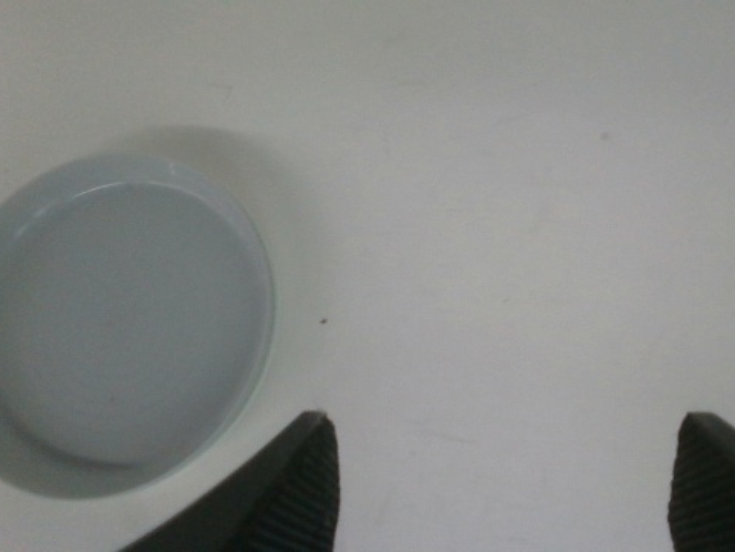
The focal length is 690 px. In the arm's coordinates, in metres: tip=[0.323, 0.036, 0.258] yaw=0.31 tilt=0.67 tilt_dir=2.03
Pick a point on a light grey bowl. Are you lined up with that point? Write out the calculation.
Light grey bowl: pixel (126, 292)
Where the gripper would land if lowered vertically: (535, 490)
Offset right in the picture ≈ -0.231 m
Offset up in the picture ≈ 0.108 m
Picture right, in the arm's axes = (cos(yaw), sin(yaw)) = (cos(0.31), sin(0.31)) = (0.952, 0.305)
Picture up, in the arm's axes = (-sin(yaw), cos(yaw)) = (-0.305, 0.952)
Move = offset right · picture right + offset up · picture up = -0.231 · (0.952, 0.305) + 0.108 · (-0.305, 0.952) = (-0.253, 0.032) m
New position = tip + move = (0.323, 0.036) + (-0.253, 0.032) = (0.070, 0.068) m
Length of the move = √((-0.253)² + 0.032²) = 0.255 m
Lined up (within 0.02 m)? 0.255 ≥ 0.02, so no
